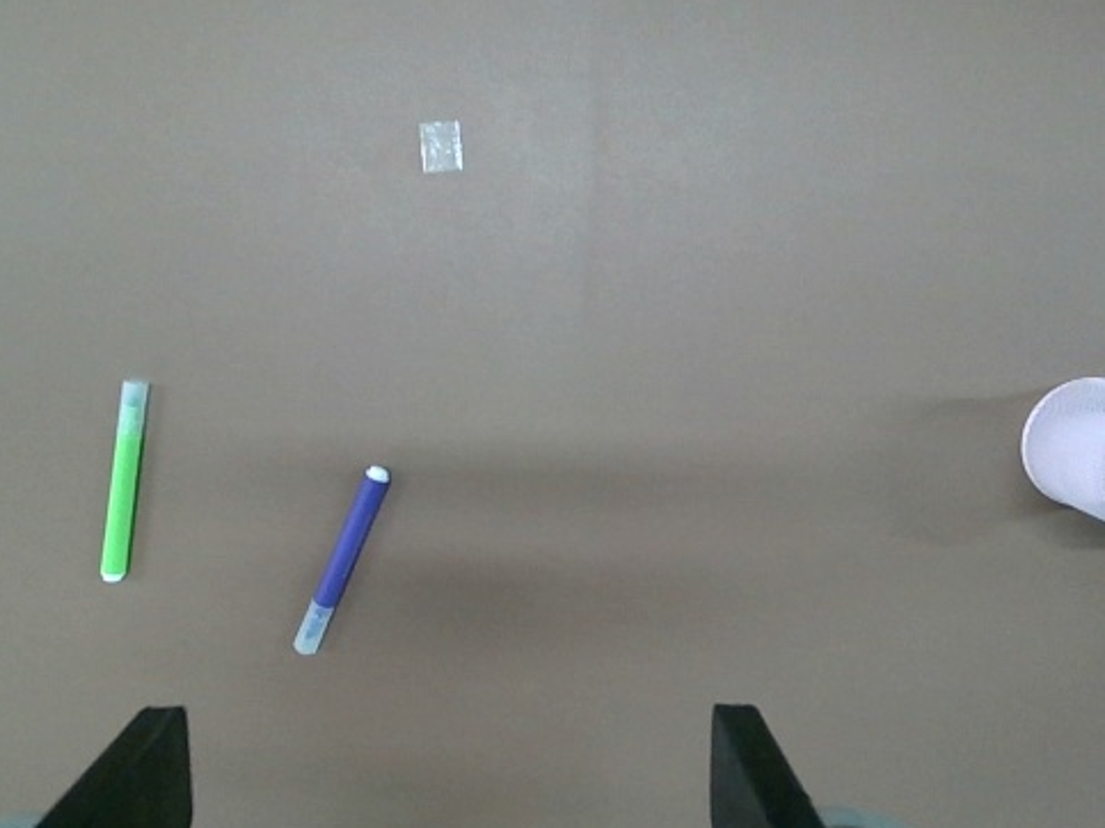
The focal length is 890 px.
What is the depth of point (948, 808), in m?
0.582
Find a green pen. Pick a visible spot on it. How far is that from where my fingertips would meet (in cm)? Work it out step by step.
Where the fingertips would meet: pixel (452, 727), depth ≈ 16.4 cm
Green pen: pixel (138, 392), depth ≈ 56.0 cm
Forward = object depth - fingertip depth = 56.0 - 16.4 = 39.6 cm
Right of the fingertips ≈ -22.4 cm
Down from the fingertips ≈ -6.2 cm
Total distance = sqrt(forward^2 + right^2 + down^2) = sqrt(39.6^2 + (-22.4)^2 + (-6.2)^2) = 45.9 cm
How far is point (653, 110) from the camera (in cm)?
53.1
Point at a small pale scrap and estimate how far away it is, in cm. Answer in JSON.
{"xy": [442, 154], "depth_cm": 53.8}
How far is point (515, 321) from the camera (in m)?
0.550
